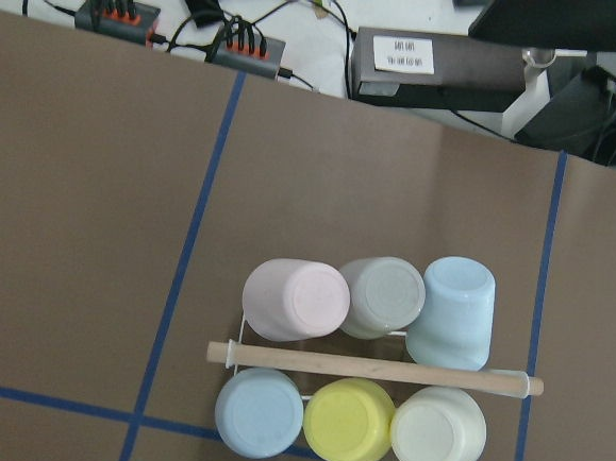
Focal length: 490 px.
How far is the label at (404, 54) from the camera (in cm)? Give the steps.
True size ≈ 7.8 cm
Edge pixels: (374, 53), (432, 56)
Size in pixels = √((432 - 374)² + (56 - 53)²) = 58 px
Depth = focal length × true size / size in pixels = 490 × 7.8 / 58 = 65.9 cm
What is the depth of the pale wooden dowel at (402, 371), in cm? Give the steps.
True size ≈ 24.9 cm
Edge pixels: (208, 351), (543, 386)
Size in pixels = √((543 - 208)² + (386 - 351)²) = 337 px
Depth = focal length × true size / size in pixels = 490 × 24.9 / 337 = 36.2 cm
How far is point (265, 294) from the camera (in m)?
0.394
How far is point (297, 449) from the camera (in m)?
0.504
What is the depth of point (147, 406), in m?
0.492
